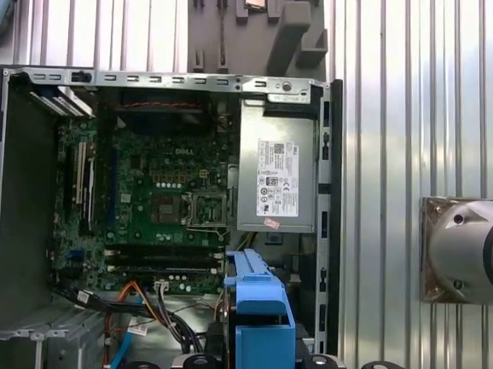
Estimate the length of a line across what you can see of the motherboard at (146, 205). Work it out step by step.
Real span ≈ 24.6 cm
Edge pixels: (55, 201), (228, 210)
Apparent span = √((228 - 55)² + (210 - 201)²) = 173 px
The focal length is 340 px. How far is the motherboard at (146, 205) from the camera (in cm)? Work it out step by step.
Distance from the camera = focal length × real span / apparent span = 340 × 24.6 / 173 = 48.3 cm
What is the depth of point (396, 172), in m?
0.51
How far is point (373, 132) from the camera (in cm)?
51.4
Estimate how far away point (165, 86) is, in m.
0.33
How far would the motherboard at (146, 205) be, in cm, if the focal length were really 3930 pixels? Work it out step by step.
Distance from the camera = focal length × real span / apparent span = 3930 × 24.6 / 173 = 558.8 cm
